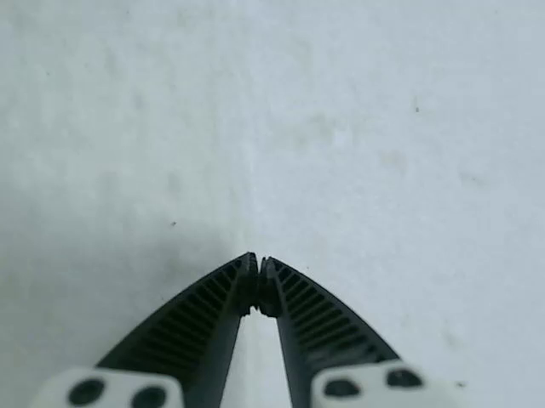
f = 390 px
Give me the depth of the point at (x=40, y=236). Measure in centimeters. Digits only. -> 15.1
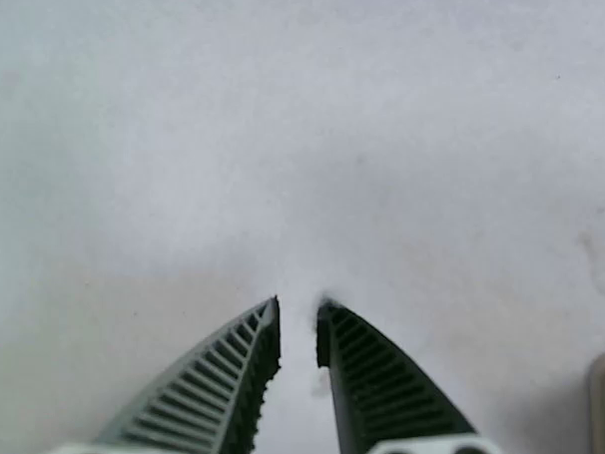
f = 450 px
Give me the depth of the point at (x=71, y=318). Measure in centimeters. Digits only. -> 16.1
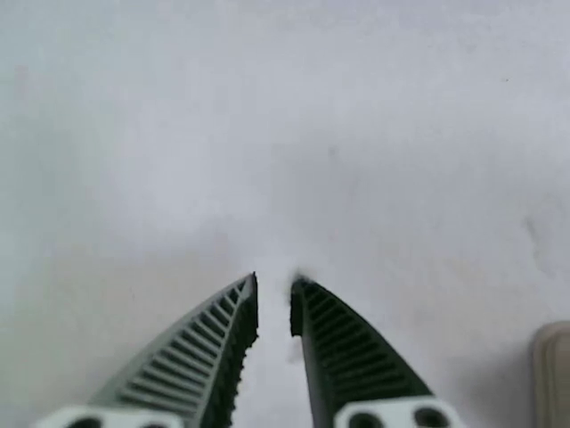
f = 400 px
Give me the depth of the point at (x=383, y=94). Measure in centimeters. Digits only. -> 19.5
